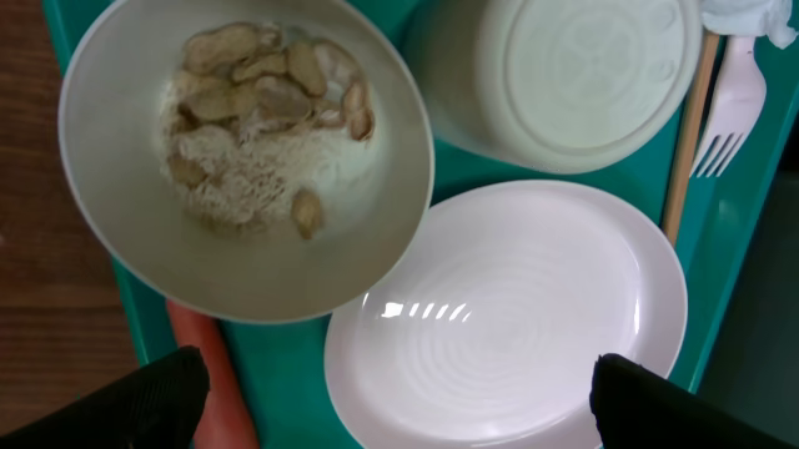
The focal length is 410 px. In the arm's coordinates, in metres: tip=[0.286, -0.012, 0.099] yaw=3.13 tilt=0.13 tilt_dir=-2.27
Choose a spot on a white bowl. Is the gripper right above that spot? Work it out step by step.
White bowl: pixel (281, 280)
Where the gripper would land: (383, 248)
Gap right in the picture ≈ -0.045 m
Gap up in the picture ≈ -0.021 m
Picture right, in the arm's axes = (cos(yaw), sin(yaw)) = (cos(3.13), sin(3.13)) = (-1.000, 0.012)
Picture up, in the arm's axes = (-sin(yaw), cos(yaw)) = (-0.012, -1.000)
Move = gap right * picture right + gap up * picture up = -0.045 * (-1.000, 0.012) + (-0.021) * (-0.012, -1.000) = (0.045, 0.020) m
Target = tip + move = (0.286, -0.012) + (0.045, 0.020) = (0.331, 0.008) m
Length of the move = sqrt(0.045^2 + 0.020^2) = 0.049 m
Lined up (within 0.02 m)? 0.049 >= 0.02, so no
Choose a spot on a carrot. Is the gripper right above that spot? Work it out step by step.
Carrot: pixel (226, 429)
Where the gripper would land: (383, 248)
Gap right in the picture ≈ -0.083 m
Gap up in the picture ≈ -0.110 m
Picture right, in the arm's axes = (cos(yaw), sin(yaw)) = (cos(3.13), sin(3.13)) = (-1.000, 0.012)
Picture up, in the arm's axes = (-sin(yaw), cos(yaw)) = (-0.012, -1.000)
Move = gap right * picture right + gap up * picture up = -0.083 * (-1.000, 0.012) + (-0.110) * (-0.012, -1.000) = (0.084, 0.109) m
Target = tip + move = (0.286, -0.012) + (0.084, 0.109) = (0.370, 0.097) m
Length of the move = sqrt(0.084^2 + 0.109^2) = 0.138 m
Lined up (within 0.02 m)? 0.138 >= 0.02, so no
